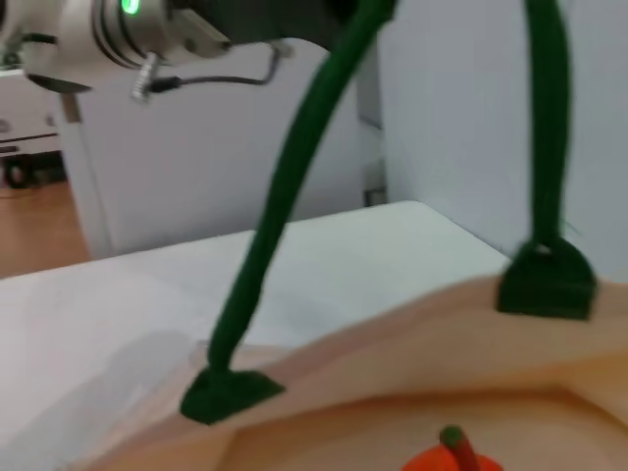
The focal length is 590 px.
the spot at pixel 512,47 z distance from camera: 569 millimeters.
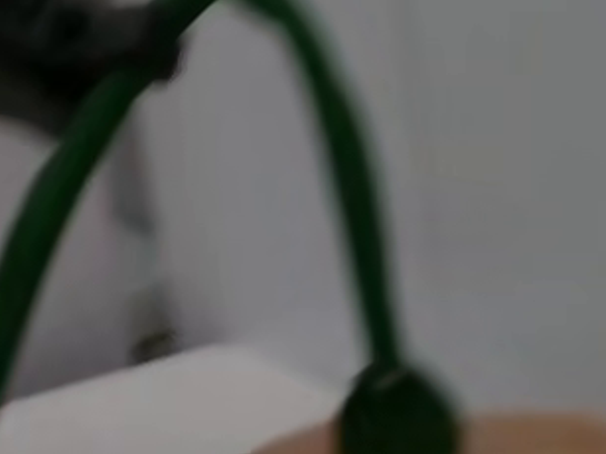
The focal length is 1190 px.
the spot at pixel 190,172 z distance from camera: 921 millimeters.
